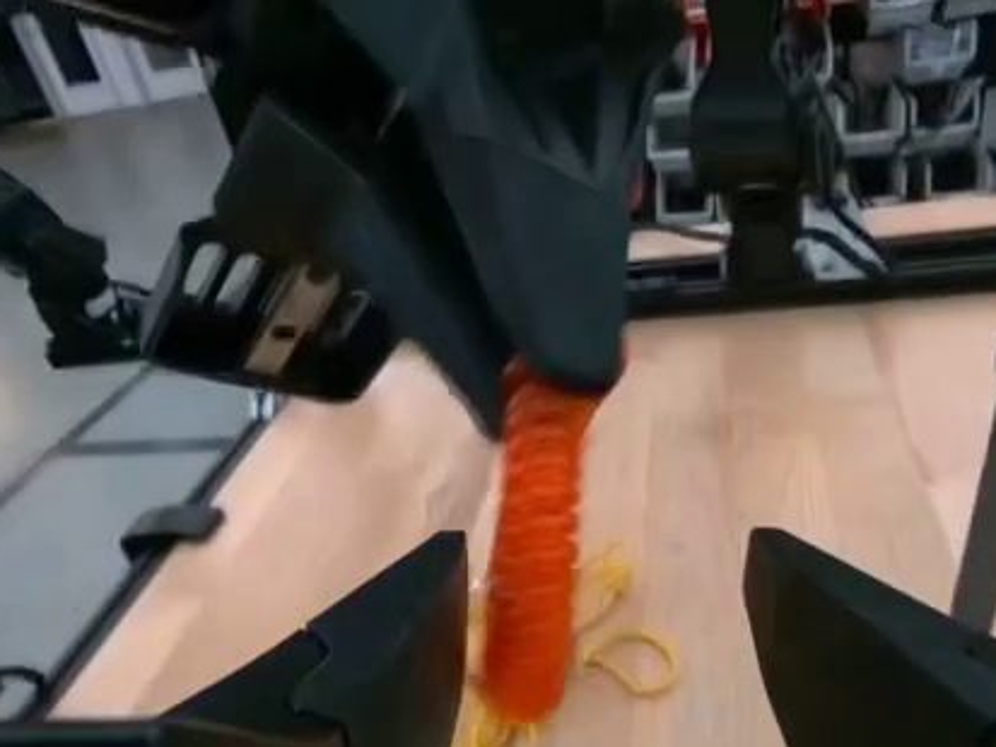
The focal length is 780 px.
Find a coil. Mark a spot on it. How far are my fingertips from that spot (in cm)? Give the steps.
Where the fingertips would meet: at (605, 562), depth: about 10.9 cm
Coil: at (538, 557), depth: about 10.2 cm
Forward = object depth - fingertip depth = 10.2 - 10.9 = -0.7 cm
Right of the fingertips: about -0.9 cm
Down from the fingertips: about -0.2 cm
Straight-line distance = sqrt(forward^2 + right^2 + down^2) = sqrt((-0.7)^2 + (-0.9)^2 + (-0.2)^2) = 1.2 cm
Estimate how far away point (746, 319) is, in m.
0.565
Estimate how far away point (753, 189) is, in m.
0.545
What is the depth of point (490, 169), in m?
0.107
